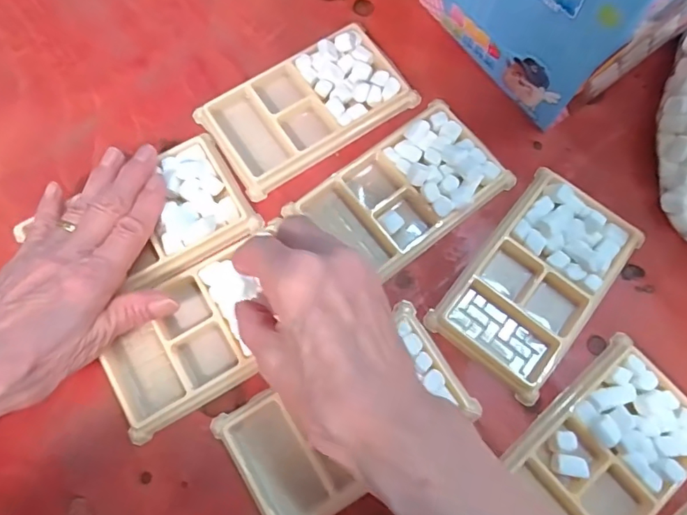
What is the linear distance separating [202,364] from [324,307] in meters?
0.13

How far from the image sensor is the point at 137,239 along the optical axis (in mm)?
291

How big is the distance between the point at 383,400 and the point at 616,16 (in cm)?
22.5

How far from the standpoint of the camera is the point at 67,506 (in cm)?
27.6

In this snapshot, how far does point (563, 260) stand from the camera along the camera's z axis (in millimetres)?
311

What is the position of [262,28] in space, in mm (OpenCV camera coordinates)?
(-60, -171, 369)

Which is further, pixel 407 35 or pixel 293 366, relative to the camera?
pixel 407 35

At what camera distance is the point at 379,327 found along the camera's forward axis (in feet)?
0.69

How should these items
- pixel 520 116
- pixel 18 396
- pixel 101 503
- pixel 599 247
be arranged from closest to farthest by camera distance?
pixel 18 396 < pixel 101 503 < pixel 599 247 < pixel 520 116

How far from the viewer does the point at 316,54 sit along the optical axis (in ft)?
1.14

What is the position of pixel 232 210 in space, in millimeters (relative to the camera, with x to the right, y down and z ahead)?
(-71, -30, 316)

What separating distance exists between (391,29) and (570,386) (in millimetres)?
279

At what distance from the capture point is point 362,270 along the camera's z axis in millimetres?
215

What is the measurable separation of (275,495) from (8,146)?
288 mm

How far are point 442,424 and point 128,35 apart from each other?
0.35 meters

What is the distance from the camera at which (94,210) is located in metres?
0.29

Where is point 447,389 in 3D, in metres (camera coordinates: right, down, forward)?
(0.061, 0.078, 0.289)

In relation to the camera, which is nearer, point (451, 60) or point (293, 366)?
point (293, 366)

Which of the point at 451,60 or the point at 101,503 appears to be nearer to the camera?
the point at 101,503

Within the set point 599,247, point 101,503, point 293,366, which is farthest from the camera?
point 599,247

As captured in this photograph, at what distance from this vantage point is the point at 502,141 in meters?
0.35

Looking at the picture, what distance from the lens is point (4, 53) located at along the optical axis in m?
0.36

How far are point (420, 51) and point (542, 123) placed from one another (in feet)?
0.34
